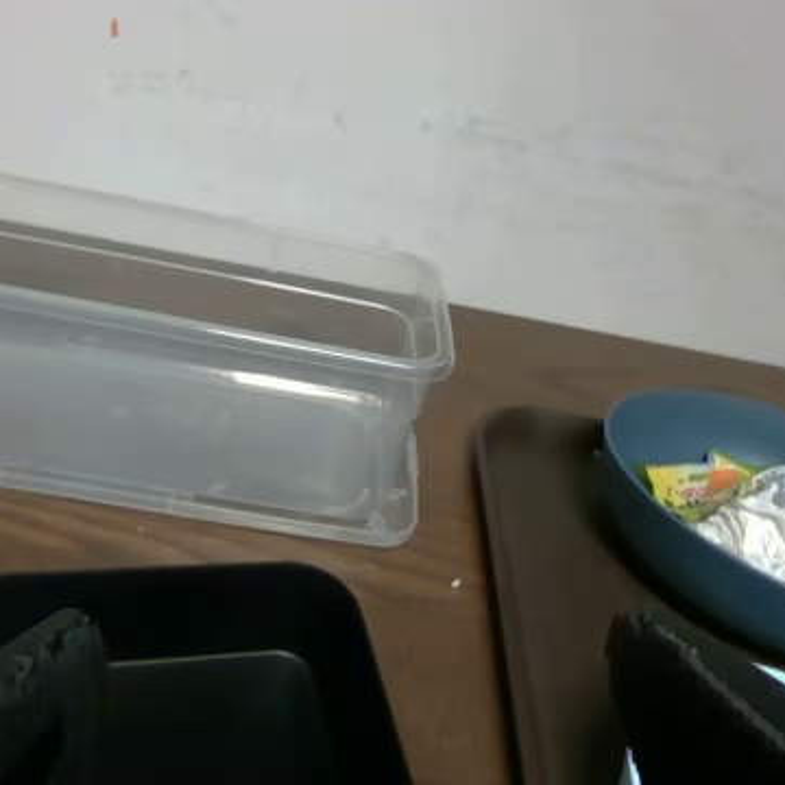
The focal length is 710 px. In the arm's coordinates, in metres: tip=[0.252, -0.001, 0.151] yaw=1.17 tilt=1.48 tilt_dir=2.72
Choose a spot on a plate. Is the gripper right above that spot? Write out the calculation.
Plate: pixel (657, 445)
Where the gripper would land: below the picture
Offset right in the picture ≈ 0.216 m
Offset up in the picture ≈ 0.284 m
Picture right, in the arm's axes = (cos(yaw), sin(yaw)) = (cos(1.17), sin(1.17)) = (0.390, 0.921)
Picture up, in the arm's axes = (-sin(yaw), cos(yaw)) = (-0.921, 0.390)
Move = offset right × picture right + offset up × picture up = 0.216 × (0.390, 0.921) + 0.284 × (-0.921, 0.390) = (-0.177, 0.310) m
New position = tip + move = (0.252, -0.001) + (-0.177, 0.310) = (0.075, 0.309) m
Length of the move = √((-0.177)² + 0.310²) = 0.357 m
Lined up (within 0.02 m)? 0.357 ≥ 0.02, so no
